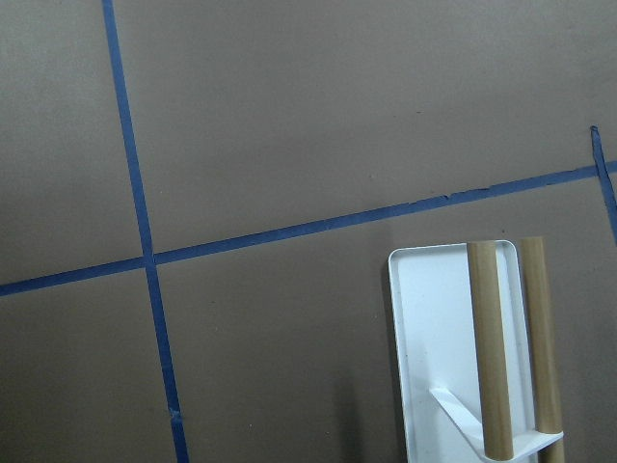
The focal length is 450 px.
Quick sanity check: point (464, 43) more than 20 centimeters out from the camera? (yes/no)
yes
Tell me if point (233, 246) is beyond 66 centimeters from the camera. (yes/no)
no
Estimate the camera's range to point (86, 320). I need it in cm.
39.1
What's the camera's distance to point (426, 444) in cm?
36.9
